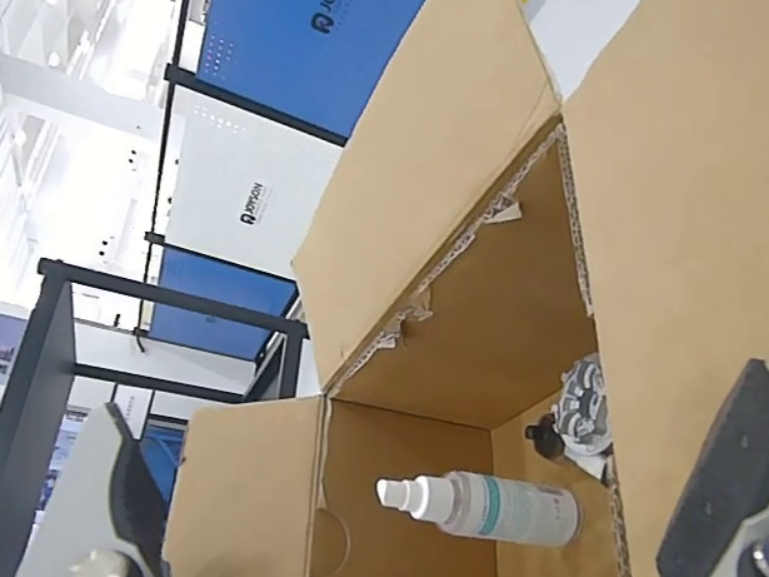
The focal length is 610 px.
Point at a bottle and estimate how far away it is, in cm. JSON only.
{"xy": [469, 505], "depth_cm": 35.7}
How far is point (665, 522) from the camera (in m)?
0.156
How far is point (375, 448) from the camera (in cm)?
46.4
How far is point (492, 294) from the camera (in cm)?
35.1
